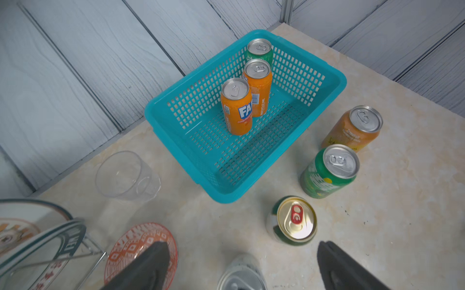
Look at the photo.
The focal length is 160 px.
<question>Does the TCP fall short of the basket seen at [220, 197] after 11 inches along its heading? (yes/no)</question>
<answer>no</answer>
<question>how much to nudge the hand left or right for the basket seen at [220, 197]</question>
<answer>left 1.0 inches</answer>
